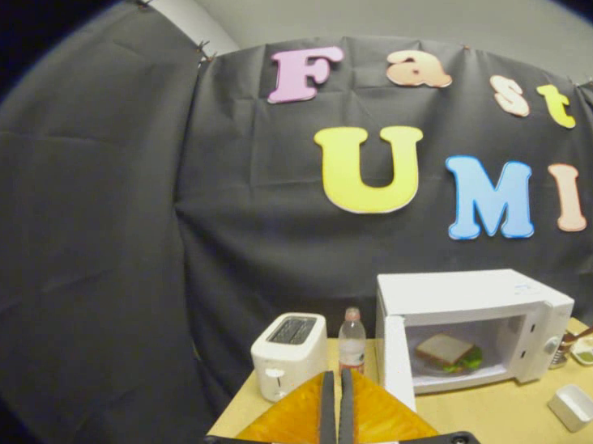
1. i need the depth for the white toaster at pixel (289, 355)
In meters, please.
around 0.431 meters
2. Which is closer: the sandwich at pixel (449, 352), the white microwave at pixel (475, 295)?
the white microwave
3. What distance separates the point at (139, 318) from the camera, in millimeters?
around 636 millimeters
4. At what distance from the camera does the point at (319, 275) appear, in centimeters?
around 77.4 centimeters
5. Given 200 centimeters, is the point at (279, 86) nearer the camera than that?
yes
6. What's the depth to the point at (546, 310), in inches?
around 12.4 inches
